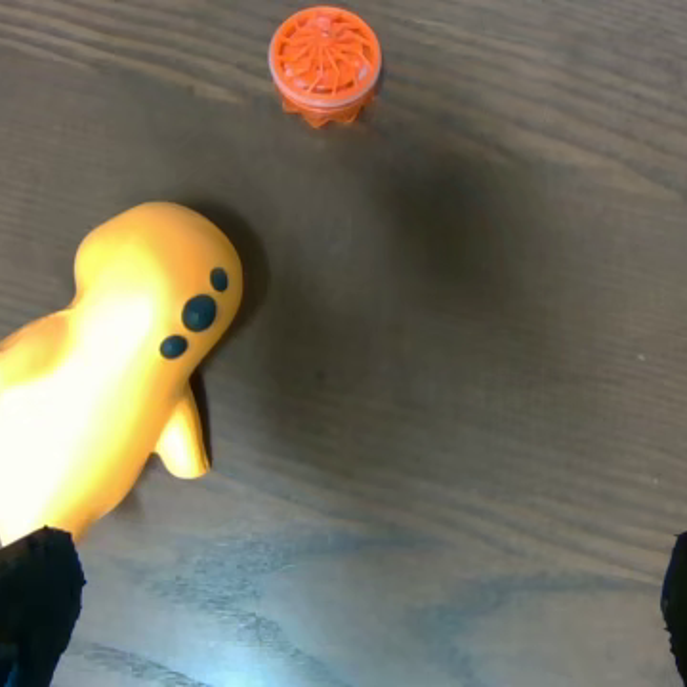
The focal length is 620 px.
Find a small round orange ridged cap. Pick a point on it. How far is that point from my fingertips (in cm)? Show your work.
Where the fingertips would meet: at (357, 564), depth ≈ 9.5 cm
Small round orange ridged cap: at (323, 46), depth ≈ 28.3 cm
Ahead = object depth - fingertip depth = 28.3 - 9.5 = 18.8 cm
Right of the fingertips ≈ -1.8 cm
Down from the fingertips ≈ -17.0 cm
Straight-line distance = √(ahead² + right² + down²) = √(18.8² + (-1.8)² + (-17.0)²) = 25.4 cm
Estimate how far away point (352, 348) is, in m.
0.280
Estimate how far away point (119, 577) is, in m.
0.254
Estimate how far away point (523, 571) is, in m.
0.264
